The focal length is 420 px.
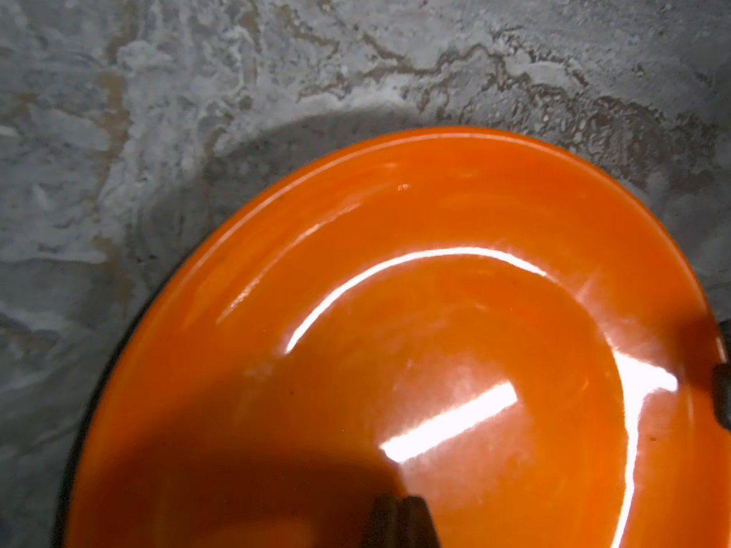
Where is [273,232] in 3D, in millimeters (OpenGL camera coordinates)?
(-17, 8, -83)

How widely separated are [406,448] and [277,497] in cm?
3.0

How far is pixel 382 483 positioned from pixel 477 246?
58 millimetres

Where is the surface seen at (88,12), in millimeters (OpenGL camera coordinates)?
(-57, 51, -95)

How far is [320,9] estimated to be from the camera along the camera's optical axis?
10.8 centimetres

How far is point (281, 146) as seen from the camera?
0.104 meters

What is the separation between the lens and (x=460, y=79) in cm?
11.7

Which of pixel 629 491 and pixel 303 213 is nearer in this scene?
pixel 303 213

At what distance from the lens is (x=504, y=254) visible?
106mm

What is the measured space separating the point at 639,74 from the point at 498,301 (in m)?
0.094

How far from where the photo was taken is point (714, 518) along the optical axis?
0.349ft

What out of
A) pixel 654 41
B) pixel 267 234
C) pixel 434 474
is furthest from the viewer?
pixel 654 41

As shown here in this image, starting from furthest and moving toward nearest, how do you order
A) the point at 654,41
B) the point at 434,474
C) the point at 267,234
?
the point at 654,41 > the point at 434,474 > the point at 267,234

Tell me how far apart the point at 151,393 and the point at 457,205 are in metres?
0.071

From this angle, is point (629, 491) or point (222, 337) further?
point (629, 491)

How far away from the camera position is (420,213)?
9.6 cm

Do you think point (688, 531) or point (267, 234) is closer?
point (267, 234)

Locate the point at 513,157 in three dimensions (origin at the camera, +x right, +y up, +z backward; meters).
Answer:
(0.033, 0.024, -0.093)

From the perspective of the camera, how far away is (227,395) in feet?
0.292

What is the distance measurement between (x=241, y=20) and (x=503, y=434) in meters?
0.114

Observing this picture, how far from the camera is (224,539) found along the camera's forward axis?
9.0cm

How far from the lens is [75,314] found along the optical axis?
0.303ft

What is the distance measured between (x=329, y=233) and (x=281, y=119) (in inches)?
1.28
